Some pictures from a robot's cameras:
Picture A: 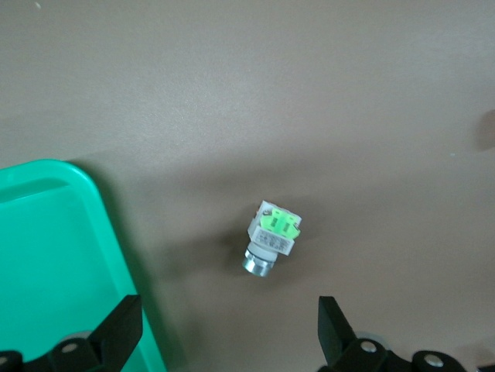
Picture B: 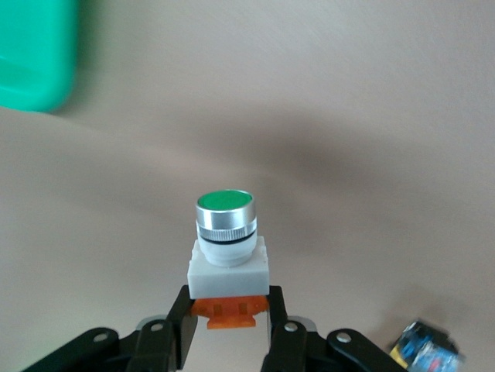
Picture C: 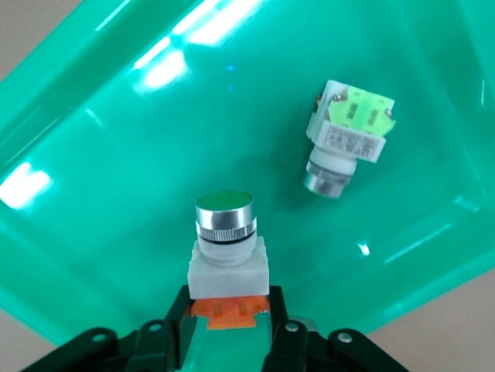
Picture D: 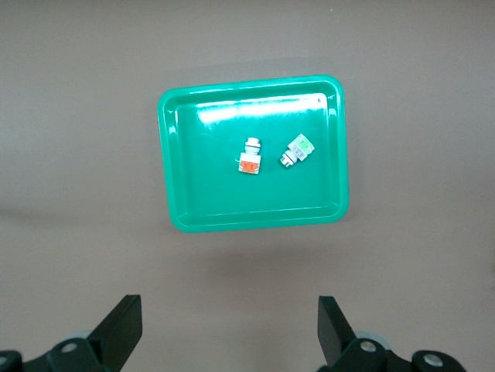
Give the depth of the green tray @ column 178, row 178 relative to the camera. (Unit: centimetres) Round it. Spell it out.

Fifty-seven centimetres.

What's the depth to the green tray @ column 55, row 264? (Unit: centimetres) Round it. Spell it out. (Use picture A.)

Twenty-seven centimetres.

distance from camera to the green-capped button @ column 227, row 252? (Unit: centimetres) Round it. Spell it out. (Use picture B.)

Thirteen centimetres.

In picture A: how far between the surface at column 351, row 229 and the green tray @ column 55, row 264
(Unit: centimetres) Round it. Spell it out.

Twenty-eight centimetres.

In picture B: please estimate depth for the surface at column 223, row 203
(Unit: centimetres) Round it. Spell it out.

Fourteen centimetres.

